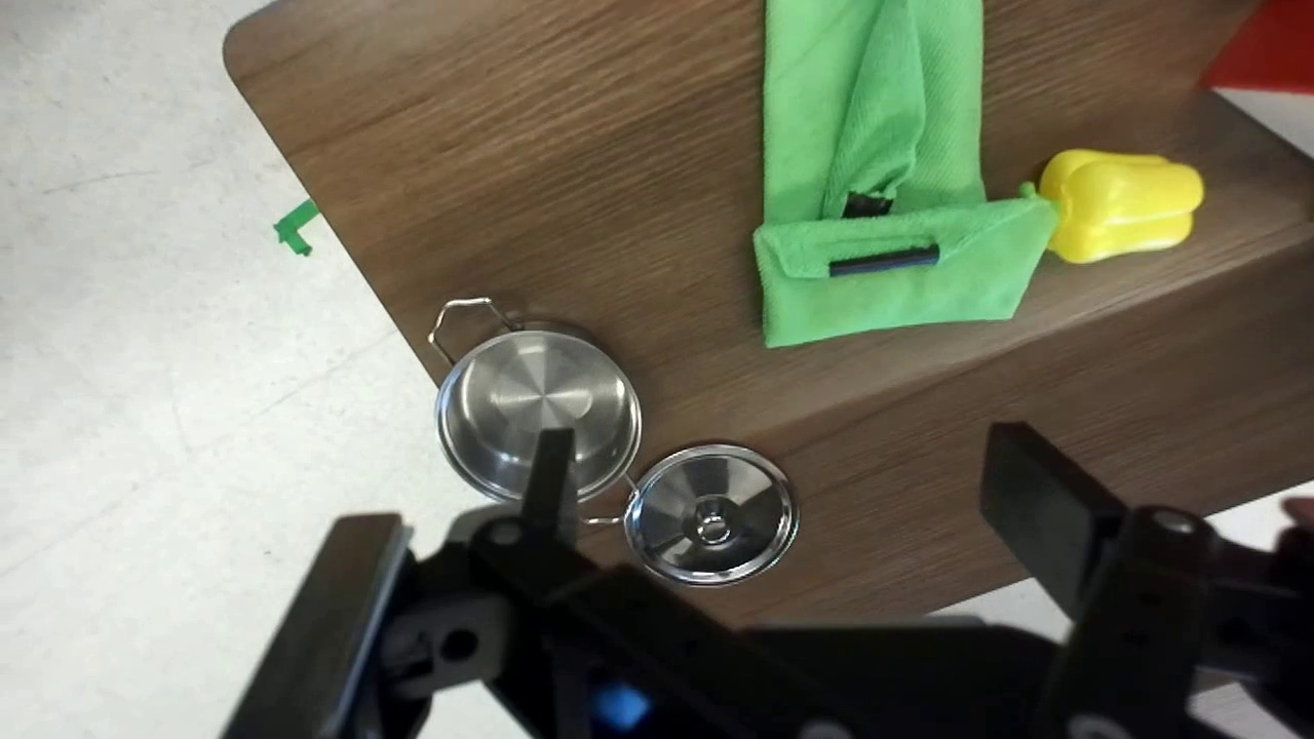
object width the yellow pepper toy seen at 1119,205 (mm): 56
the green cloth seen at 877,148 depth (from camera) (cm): 30.5
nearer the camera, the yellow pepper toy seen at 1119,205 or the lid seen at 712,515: yellow pepper toy
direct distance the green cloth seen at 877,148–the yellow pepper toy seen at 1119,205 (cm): 9.9
